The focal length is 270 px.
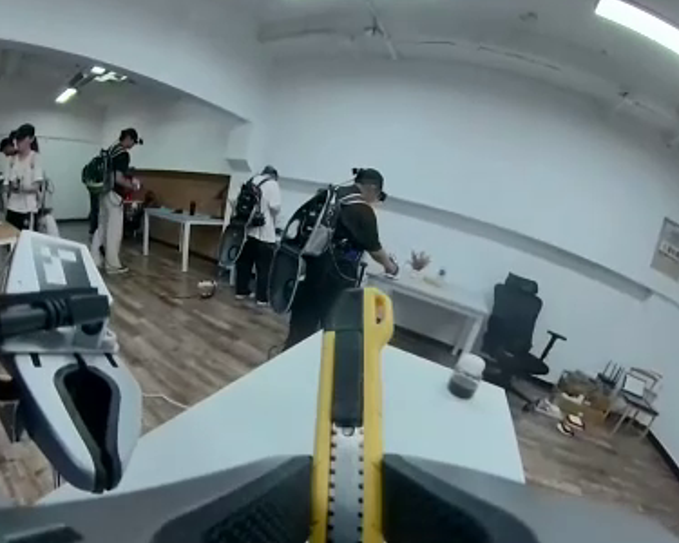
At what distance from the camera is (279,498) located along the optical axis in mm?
68

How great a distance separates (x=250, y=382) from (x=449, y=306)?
176.3 cm

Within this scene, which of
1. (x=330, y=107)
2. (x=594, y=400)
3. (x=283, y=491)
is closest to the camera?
(x=283, y=491)

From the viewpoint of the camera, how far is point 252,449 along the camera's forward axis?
34.8cm

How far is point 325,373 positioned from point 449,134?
3.076 metres

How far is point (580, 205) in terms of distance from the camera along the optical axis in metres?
2.128

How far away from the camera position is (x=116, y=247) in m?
2.829

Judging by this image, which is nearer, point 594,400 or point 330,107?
point 594,400

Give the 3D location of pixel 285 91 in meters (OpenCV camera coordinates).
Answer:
(-0.691, -2.338, 3.277)

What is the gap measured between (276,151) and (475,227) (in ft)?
8.395

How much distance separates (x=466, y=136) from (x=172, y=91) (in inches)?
122.51

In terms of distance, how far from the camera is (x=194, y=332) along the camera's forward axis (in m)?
2.055

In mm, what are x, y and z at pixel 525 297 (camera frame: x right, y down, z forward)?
(1810, 202, 2338)

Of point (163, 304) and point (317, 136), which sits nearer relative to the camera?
point (163, 304)

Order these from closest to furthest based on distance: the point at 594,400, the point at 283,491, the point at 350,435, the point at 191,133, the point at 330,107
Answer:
the point at 283,491 → the point at 350,435 → the point at 594,400 → the point at 330,107 → the point at 191,133

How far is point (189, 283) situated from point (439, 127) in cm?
325.3

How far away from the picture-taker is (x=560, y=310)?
7.605 feet

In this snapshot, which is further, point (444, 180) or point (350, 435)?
point (444, 180)

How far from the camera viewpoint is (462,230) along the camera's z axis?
106.71 inches

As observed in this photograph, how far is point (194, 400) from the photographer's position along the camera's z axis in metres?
1.330

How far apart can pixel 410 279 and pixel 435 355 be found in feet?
3.082

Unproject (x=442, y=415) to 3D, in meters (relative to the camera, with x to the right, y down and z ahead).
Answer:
(0.236, 0.320, 0.536)

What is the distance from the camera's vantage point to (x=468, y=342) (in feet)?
6.608
